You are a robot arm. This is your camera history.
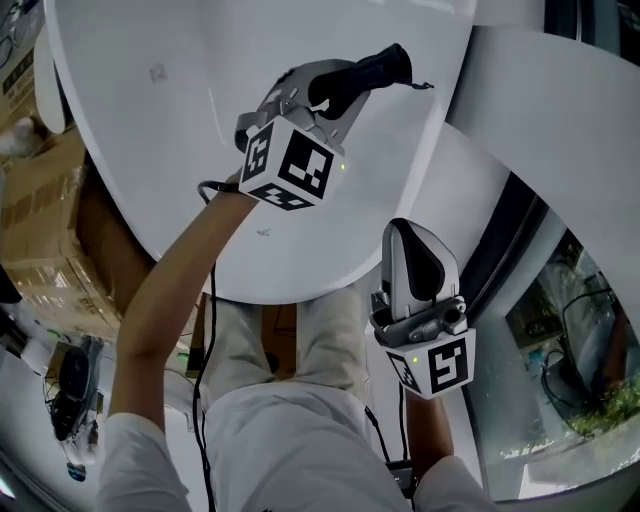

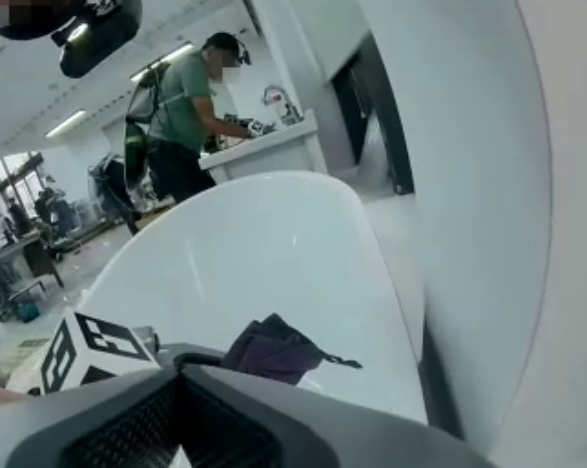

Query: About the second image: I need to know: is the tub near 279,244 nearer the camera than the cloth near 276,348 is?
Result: no
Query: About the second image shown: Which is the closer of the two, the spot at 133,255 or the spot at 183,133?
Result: Checking the spot at 133,255 against the spot at 183,133, the one with less depth is the spot at 133,255.
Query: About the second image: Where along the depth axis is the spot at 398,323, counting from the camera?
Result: The z-distance from the camera to the spot at 398,323 is 33.1 centimetres.
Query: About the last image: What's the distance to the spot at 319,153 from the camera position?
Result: Relative to the camera, the spot at 319,153 sits at a depth of 113.3 centimetres.
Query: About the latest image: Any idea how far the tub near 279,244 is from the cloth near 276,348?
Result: The cloth near 276,348 lies at a distance from the tub near 279,244 of about 56.1 centimetres.
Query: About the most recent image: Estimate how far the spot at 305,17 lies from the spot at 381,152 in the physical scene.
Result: The segment joining the spot at 381,152 and the spot at 305,17 has a length of 80.9 centimetres.
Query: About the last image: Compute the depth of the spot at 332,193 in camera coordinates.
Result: The picture puts the spot at 332,193 at a depth of 68.0 centimetres.
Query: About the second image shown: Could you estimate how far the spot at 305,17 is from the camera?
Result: From where the picture was taken, the spot at 305,17 is about 128.5 centimetres away.
